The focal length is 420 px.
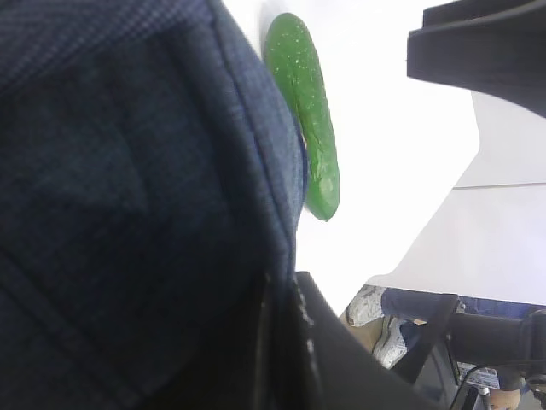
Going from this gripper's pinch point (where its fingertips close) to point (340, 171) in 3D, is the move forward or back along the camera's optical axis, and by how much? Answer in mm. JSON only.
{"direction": "forward", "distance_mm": 286}

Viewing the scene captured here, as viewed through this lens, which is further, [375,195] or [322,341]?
[375,195]

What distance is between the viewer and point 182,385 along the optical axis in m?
0.066

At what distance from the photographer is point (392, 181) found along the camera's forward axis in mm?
486

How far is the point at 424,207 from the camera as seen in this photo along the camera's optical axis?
553mm

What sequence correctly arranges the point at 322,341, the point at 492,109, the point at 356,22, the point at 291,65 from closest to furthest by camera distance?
the point at 322,341 → the point at 291,65 → the point at 356,22 → the point at 492,109

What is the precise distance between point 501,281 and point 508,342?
59.2 centimetres

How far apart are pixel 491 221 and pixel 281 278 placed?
1057 mm

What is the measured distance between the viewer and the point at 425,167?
0.558 m

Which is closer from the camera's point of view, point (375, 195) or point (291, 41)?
point (291, 41)

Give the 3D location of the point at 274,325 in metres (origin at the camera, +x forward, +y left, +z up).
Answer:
(0.091, 0.000, -0.029)

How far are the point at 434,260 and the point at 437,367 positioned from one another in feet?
2.060

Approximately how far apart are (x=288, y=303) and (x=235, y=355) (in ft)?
0.079

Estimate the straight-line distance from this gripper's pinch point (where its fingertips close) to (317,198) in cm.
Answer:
21.5

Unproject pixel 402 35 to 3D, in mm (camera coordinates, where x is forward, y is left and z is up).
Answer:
(517, -158, 190)

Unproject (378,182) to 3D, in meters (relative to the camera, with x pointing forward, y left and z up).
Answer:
(0.462, -0.116, 0.010)

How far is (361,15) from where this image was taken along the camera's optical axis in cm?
44.8

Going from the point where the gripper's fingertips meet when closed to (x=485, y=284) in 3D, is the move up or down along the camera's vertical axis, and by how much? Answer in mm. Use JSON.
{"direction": "down", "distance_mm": 203}

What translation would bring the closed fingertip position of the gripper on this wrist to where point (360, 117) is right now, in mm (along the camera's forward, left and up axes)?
(316, -88, 112)

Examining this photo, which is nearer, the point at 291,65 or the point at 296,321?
the point at 296,321

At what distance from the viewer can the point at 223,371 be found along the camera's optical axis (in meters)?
0.070

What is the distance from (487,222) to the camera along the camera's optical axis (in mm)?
1029

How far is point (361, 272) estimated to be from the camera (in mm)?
431

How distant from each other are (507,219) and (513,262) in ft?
0.377

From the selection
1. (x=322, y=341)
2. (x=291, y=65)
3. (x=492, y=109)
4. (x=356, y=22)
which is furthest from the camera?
(x=492, y=109)

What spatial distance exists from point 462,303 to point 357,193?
0.309 meters

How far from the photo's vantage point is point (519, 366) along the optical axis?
1.709ft
